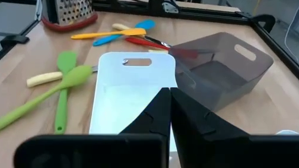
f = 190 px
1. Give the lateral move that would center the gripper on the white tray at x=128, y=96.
left by 0.05 m
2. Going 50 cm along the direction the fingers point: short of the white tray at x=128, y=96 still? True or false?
false
